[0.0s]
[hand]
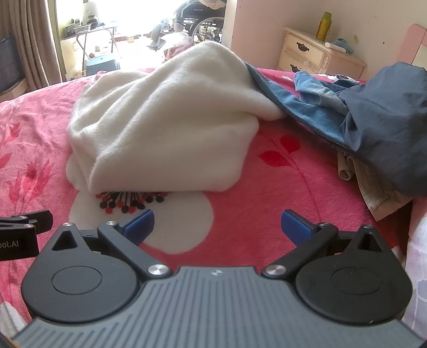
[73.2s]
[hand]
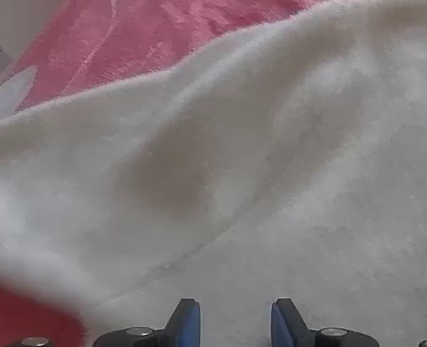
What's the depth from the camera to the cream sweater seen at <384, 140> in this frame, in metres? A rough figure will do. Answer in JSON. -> {"estimate_m": 0.2}
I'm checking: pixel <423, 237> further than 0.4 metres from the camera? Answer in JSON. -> {"estimate": false}
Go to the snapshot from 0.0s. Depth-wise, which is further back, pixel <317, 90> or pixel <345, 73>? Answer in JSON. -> {"estimate": "pixel <345, 73>"}
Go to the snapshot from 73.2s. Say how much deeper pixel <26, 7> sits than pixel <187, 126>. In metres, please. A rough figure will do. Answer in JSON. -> {"estimate_m": 0.9}
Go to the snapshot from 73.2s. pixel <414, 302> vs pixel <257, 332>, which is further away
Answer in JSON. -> {"estimate": "pixel <257, 332>"}
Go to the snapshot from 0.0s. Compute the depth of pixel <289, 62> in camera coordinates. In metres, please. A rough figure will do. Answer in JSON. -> {"estimate_m": 1.3}
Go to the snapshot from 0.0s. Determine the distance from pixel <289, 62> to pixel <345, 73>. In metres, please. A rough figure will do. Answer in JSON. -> {"estimate_m": 0.5}
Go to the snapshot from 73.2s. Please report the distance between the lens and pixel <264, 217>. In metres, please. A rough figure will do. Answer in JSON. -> {"estimate_m": 0.2}
